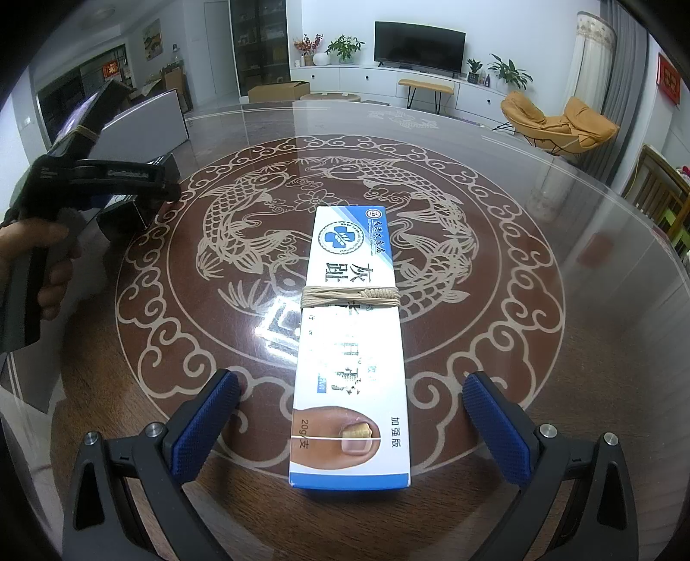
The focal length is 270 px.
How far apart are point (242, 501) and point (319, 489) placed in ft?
0.137

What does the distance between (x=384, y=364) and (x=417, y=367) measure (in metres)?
0.032

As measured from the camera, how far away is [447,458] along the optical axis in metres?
0.088

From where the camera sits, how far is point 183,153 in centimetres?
28.7

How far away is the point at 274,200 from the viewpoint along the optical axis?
18.8 cm

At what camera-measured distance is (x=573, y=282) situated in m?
0.141

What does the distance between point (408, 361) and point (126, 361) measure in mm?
156

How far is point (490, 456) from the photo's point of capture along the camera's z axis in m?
0.087

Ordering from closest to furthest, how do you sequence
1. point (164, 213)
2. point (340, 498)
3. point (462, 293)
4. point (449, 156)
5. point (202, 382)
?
point (340, 498) < point (202, 382) < point (462, 293) < point (164, 213) < point (449, 156)

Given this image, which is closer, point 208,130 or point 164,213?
point 164,213

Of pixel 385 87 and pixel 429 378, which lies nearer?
pixel 429 378

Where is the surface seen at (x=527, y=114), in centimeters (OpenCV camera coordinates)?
(124.3, -127.3, 120.0)

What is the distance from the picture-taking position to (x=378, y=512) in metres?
0.077

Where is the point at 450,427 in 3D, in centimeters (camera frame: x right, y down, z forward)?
(4.2, 5.5, 9.7)

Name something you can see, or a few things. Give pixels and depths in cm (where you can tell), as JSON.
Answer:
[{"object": "rubber band", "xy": [349, 297]}, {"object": "blue-and-white ointment carton", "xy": [352, 358], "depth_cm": 9.0}, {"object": "round dark table", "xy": [496, 268], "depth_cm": 14.7}]

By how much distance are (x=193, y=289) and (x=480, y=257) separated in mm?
177

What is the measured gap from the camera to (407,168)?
0.215 m

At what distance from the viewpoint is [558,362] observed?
109mm
